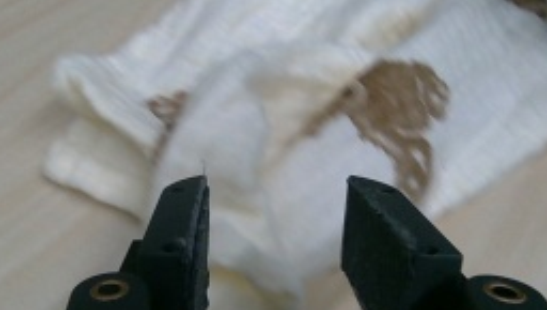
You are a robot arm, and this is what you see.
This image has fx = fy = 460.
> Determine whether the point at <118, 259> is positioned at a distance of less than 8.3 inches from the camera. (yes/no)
Yes
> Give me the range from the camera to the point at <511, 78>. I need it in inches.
About 9.7 inches
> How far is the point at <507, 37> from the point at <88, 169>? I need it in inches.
About 8.8 inches
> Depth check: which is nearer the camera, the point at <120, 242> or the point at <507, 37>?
The point at <120, 242>
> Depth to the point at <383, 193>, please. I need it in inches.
About 3.7 inches
